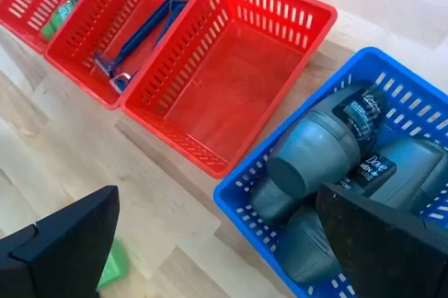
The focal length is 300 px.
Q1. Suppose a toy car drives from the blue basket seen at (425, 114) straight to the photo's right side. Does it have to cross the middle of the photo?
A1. no

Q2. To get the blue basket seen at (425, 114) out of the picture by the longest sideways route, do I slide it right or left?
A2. left

